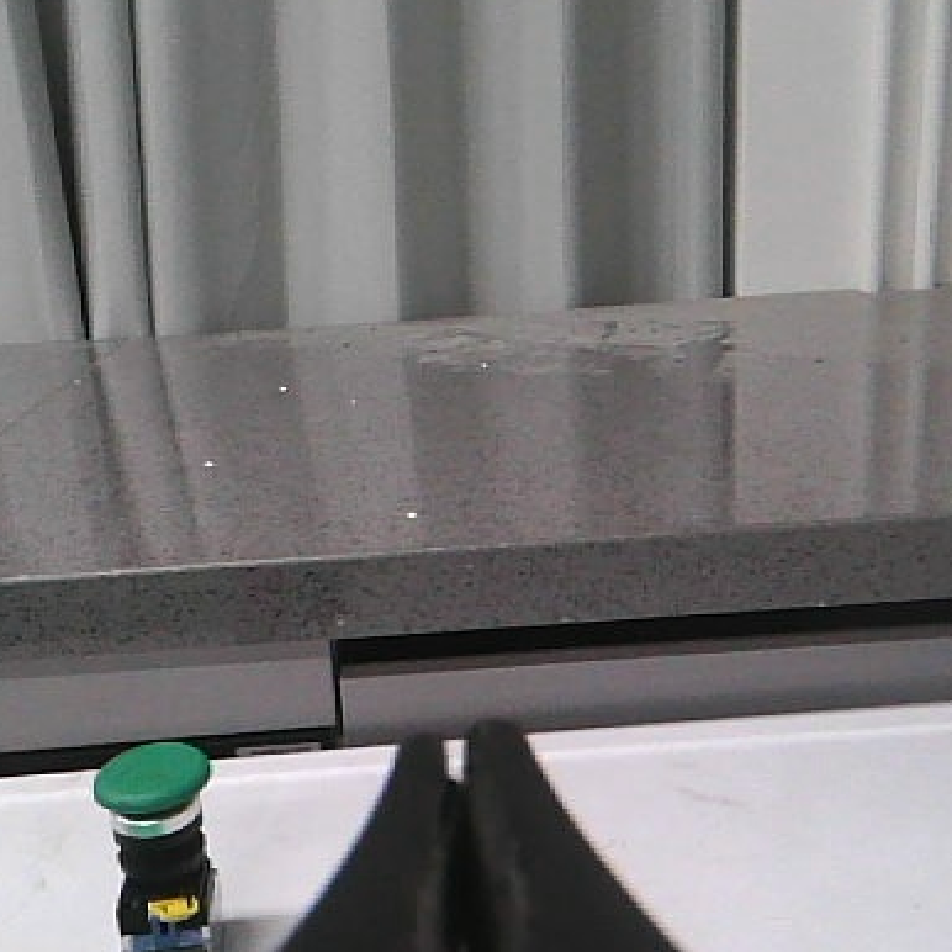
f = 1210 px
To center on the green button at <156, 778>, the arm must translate left.
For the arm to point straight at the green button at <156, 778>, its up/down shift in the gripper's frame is 15.8 cm down.
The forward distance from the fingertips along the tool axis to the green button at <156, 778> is 24.2 cm.
